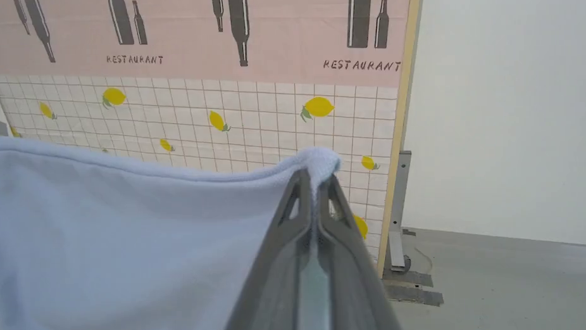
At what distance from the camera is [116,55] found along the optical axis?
2.708ft

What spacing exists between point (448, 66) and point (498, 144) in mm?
275

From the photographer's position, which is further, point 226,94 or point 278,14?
point 226,94

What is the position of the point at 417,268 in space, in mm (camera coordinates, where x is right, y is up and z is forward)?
(408, -337, 1018)

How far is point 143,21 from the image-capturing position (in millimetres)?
761

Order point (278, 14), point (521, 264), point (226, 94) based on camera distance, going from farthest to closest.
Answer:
point (521, 264) → point (226, 94) → point (278, 14)

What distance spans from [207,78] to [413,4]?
51.0 centimetres

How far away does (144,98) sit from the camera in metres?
0.871

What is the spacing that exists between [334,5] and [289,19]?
0.103 m

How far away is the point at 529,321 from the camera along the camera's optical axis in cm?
83.5

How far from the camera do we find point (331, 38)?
67.8cm

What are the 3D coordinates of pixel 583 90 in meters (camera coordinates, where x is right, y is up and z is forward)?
(0.750, 0.191, 0.749)

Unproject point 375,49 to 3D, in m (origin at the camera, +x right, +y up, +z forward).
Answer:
(0.182, 0.252, 0.667)

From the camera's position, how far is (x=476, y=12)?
0.734m

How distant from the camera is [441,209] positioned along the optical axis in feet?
3.320

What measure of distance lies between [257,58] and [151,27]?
28.3 cm

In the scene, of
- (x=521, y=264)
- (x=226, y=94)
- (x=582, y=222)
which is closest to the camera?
(x=226, y=94)

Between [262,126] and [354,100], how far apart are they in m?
0.249

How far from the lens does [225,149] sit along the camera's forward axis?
88.7cm

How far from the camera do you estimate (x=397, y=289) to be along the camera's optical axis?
0.948m

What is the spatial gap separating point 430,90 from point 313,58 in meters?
0.365

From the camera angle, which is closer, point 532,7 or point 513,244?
point 532,7

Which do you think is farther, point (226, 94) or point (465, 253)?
point (465, 253)
